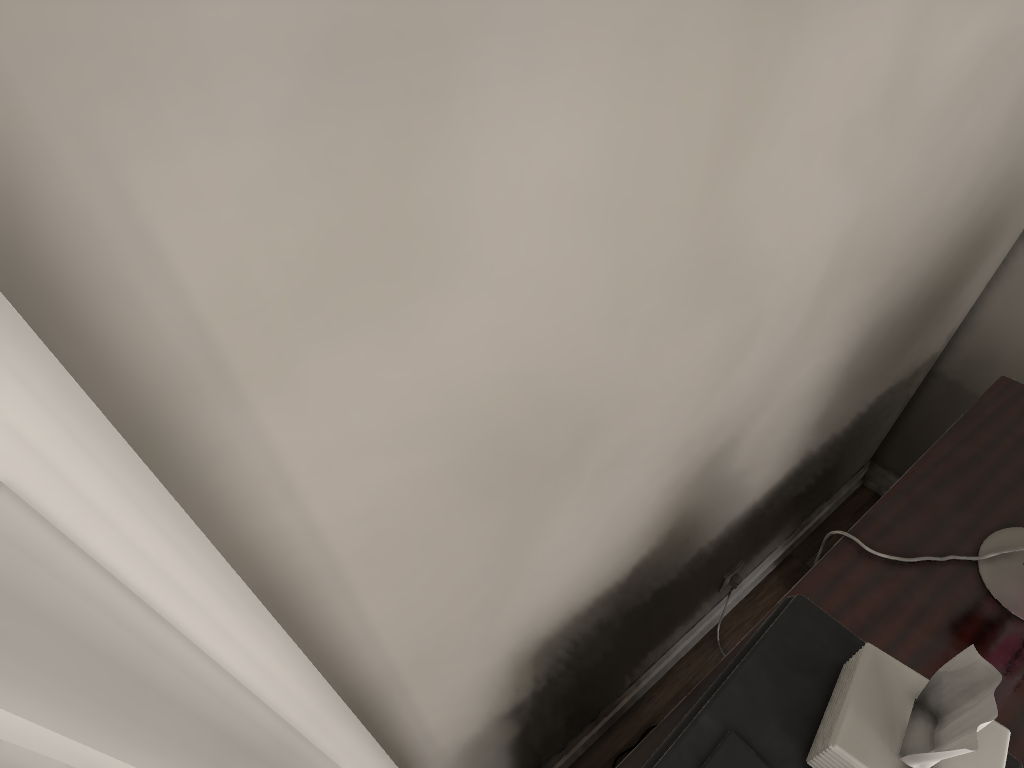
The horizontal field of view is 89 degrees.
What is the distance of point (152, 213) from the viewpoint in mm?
202

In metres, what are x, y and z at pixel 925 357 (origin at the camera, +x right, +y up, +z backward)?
(1.187, 0.076, -1.487)

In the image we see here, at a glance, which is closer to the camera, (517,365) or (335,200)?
(335,200)

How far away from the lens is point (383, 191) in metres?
0.254

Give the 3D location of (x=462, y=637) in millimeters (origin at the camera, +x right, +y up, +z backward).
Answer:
(-56, -289, -590)

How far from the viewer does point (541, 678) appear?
0.871 metres

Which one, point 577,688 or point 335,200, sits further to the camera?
point 577,688

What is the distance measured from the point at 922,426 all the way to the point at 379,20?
7.016ft

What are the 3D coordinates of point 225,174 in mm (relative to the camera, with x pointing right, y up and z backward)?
(-116, 85, -210)

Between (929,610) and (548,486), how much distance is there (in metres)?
0.831

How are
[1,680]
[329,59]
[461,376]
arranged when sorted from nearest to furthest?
1. [1,680]
2. [329,59]
3. [461,376]

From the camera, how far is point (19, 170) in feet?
0.570

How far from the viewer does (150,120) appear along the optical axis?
18.7cm

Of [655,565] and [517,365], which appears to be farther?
[655,565]

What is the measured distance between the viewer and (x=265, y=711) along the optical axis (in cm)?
30.2

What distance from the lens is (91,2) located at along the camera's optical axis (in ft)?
0.537

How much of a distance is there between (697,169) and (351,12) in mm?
278

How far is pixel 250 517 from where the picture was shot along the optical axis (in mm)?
312

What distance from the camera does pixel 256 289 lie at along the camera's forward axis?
0.794 feet

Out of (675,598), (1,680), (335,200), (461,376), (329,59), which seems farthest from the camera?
(675,598)

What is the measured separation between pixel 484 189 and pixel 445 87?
0.056 meters

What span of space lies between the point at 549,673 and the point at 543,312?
2.455ft

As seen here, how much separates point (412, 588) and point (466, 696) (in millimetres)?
334
